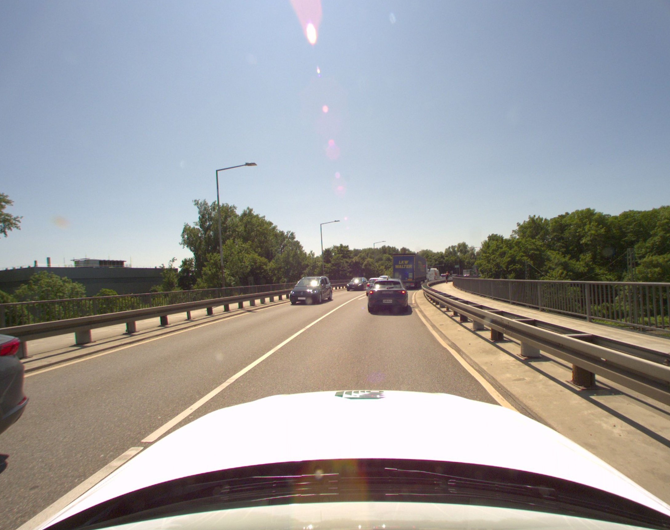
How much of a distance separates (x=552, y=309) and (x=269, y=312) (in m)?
11.2

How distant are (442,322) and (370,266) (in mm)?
56746

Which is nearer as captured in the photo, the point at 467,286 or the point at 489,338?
the point at 489,338

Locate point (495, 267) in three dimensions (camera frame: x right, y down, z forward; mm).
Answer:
(35704, 440, 64222)

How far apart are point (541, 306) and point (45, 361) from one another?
36.9 feet

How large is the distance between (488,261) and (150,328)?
238 feet

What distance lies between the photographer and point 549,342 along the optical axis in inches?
143

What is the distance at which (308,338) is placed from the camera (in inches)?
301

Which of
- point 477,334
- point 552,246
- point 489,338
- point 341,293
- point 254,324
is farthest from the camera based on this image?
point 552,246

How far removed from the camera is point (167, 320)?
10.2 m

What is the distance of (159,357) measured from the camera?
629 cm

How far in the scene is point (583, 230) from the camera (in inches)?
2669

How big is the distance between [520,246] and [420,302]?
206 feet

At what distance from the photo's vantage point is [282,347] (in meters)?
6.67

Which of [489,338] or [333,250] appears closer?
[489,338]

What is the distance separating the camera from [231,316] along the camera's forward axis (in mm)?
12778

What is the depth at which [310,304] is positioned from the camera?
17684 mm

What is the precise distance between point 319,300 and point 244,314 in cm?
518

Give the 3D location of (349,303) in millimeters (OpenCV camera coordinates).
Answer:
(921, 2257, 17841)

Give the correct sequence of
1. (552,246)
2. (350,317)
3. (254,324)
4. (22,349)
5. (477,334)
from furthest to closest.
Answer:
(552,246)
(350,317)
(254,324)
(477,334)
(22,349)

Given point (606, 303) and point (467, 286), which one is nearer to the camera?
point (606, 303)

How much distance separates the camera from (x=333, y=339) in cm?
750

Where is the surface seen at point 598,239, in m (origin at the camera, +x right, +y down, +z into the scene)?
(64.14, -6.15, 68.94)
